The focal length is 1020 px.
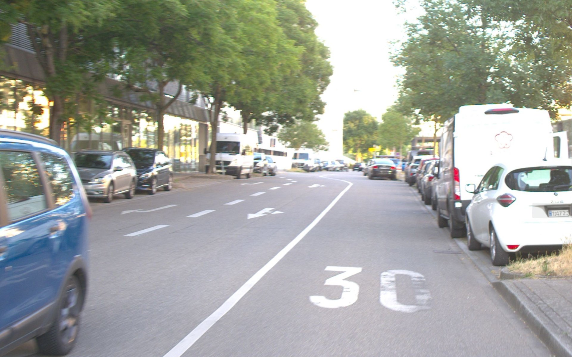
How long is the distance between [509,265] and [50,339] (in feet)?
29.7

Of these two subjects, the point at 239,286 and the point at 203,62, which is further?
the point at 203,62

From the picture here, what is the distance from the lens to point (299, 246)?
727 inches

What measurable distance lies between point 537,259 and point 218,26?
1242 centimetres

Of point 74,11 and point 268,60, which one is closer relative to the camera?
point 74,11

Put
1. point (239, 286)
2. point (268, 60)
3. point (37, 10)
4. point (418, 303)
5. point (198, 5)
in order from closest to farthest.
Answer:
1. point (418, 303)
2. point (239, 286)
3. point (37, 10)
4. point (198, 5)
5. point (268, 60)

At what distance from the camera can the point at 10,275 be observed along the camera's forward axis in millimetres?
6157

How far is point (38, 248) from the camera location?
22.2 ft

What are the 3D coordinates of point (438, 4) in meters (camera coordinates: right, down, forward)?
(3.80, -4.16, 25.04)

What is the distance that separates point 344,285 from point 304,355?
4.67 m

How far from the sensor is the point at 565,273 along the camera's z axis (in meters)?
12.7

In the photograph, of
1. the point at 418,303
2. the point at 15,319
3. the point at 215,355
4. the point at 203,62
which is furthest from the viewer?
the point at 203,62

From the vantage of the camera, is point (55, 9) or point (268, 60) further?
point (268, 60)

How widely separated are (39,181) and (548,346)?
4712mm

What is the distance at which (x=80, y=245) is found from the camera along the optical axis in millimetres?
7559

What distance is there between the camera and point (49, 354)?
7.34 m

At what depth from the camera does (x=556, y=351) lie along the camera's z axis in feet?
28.5

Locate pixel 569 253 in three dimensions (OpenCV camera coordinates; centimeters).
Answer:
(399, 110, 1424)

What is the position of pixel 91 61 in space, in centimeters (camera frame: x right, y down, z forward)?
(-581, -341, 3088)

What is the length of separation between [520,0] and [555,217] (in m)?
3.30

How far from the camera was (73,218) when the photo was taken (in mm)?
7559

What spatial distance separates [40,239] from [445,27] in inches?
755

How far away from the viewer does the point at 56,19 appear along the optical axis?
46.9 ft
